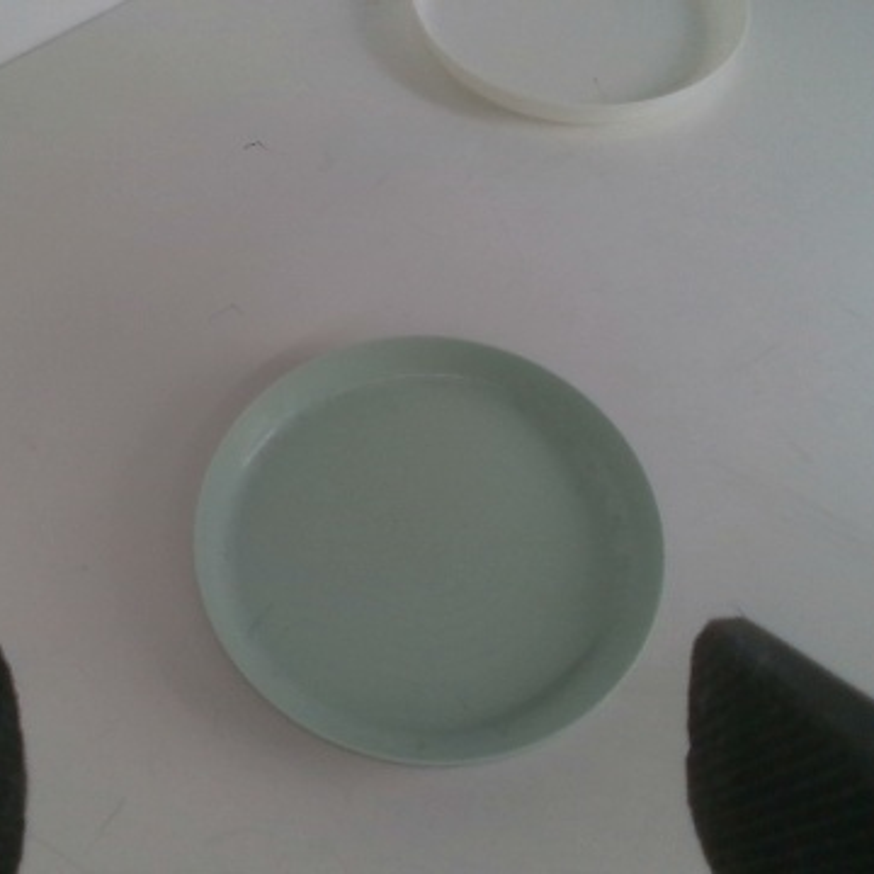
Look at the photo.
<question>Quick check: fingertips to the green bowl at <428, 537>, along the approach axis, how far?</question>
<answer>0.323 m</answer>
<question>what sideways move puts the gripper in line with the green bowl at <428, 537>?</question>
<answer>Right 0.040 m</answer>
